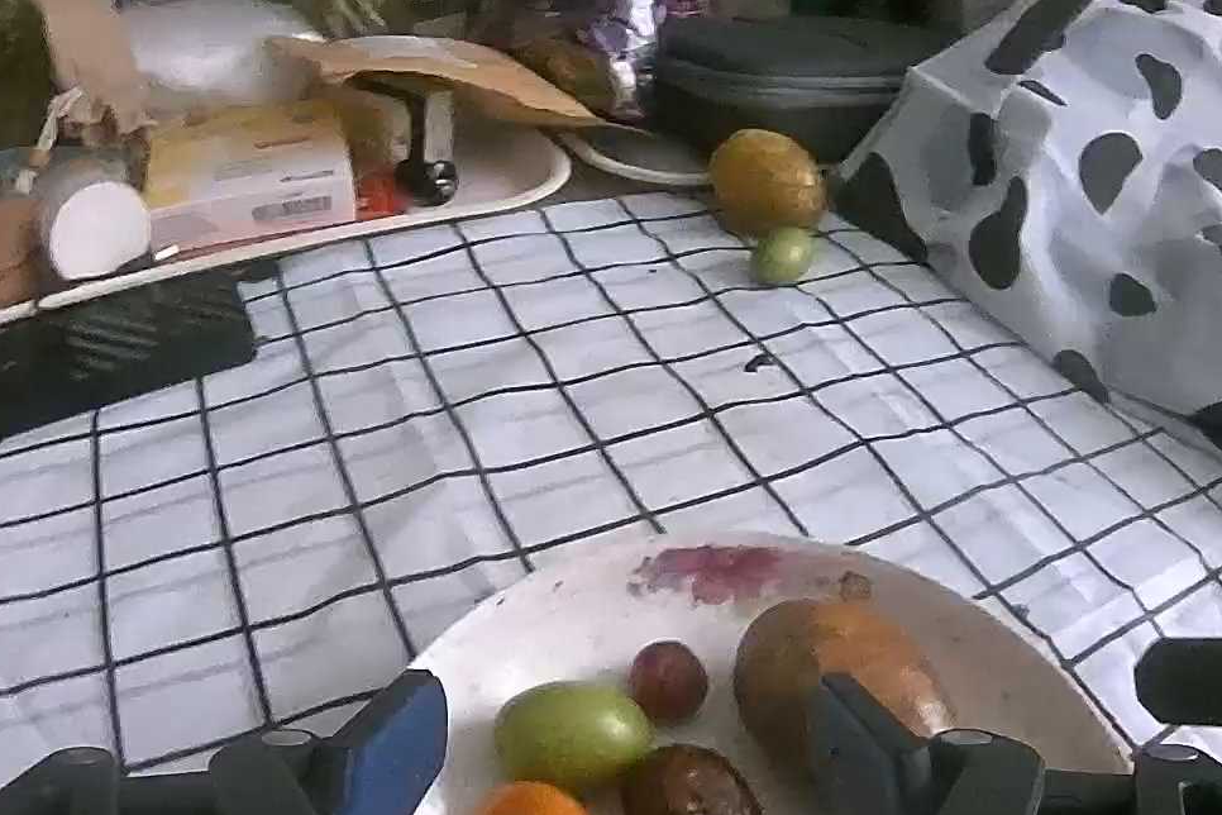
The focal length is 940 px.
check: width of the green fruit at column 576, row 738 < 6.8 cm? Return a boolean.
=> True
I need the length of the green fruit at column 576, row 738. Use cm. Just the number.
=> 3.8
Which of the two, the green fruit at column 576, row 738 or the cluttered white tray at column 512, row 167, is further from the camera?
=> cluttered white tray
What's the as-the-crow-flies distance from the cluttered white tray at column 512, row 167 to the green fruit at column 576, row 738, in cm? Just the number.
=> 37.9
